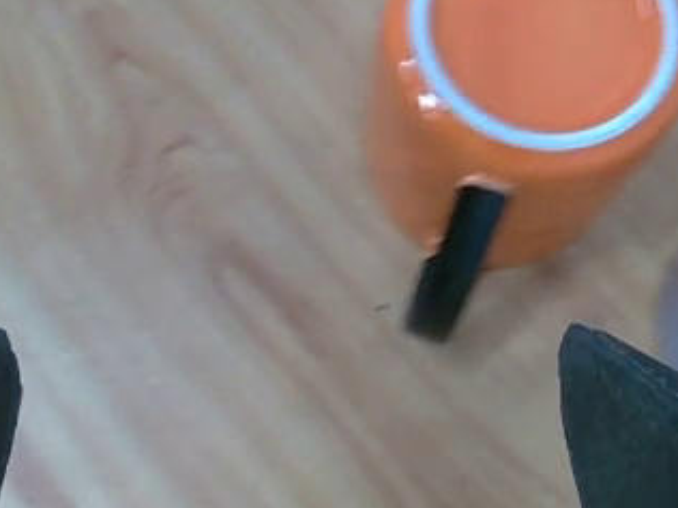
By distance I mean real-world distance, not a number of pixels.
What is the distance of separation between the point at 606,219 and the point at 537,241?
0.046m

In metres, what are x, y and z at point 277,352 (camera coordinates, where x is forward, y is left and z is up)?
(0.302, 0.020, -0.032)

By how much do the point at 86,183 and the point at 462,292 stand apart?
5.48 inches

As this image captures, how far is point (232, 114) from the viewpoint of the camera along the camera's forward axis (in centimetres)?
32.1

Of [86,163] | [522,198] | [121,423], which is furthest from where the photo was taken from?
[86,163]

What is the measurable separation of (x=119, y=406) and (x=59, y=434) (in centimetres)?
2.1

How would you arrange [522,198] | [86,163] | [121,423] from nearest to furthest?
1. [522,198]
2. [121,423]
3. [86,163]

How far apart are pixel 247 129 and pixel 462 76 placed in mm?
106

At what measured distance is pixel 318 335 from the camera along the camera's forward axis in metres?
0.303

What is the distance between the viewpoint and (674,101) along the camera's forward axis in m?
0.238

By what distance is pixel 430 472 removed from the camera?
294 millimetres

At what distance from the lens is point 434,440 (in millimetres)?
297

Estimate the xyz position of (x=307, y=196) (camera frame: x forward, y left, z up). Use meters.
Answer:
(0.315, 0.011, 0.020)

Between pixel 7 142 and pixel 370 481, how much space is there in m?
0.170

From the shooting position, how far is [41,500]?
288 mm

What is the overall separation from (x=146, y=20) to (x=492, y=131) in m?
0.156

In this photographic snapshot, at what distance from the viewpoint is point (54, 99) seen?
12.65 inches

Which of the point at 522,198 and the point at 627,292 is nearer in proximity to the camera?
the point at 522,198

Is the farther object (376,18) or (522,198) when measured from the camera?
(376,18)

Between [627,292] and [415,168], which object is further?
[627,292]

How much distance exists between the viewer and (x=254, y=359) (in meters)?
0.301

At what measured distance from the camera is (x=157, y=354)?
0.301 meters

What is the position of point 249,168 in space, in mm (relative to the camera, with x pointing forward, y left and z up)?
(317, 31, 30)
